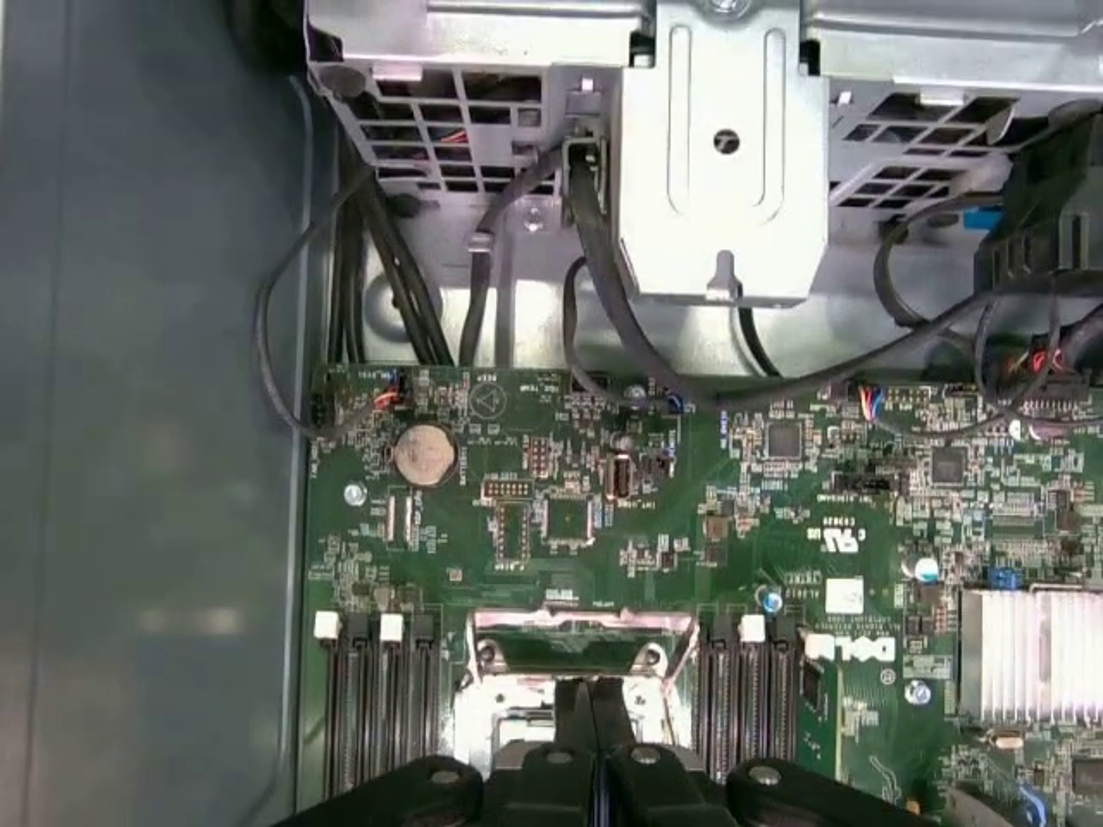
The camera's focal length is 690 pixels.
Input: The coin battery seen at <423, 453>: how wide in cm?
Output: 2.1 cm.
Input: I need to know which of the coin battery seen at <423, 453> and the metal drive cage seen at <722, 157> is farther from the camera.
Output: The coin battery.
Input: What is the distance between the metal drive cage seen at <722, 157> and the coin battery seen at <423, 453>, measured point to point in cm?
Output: 13.0 cm.
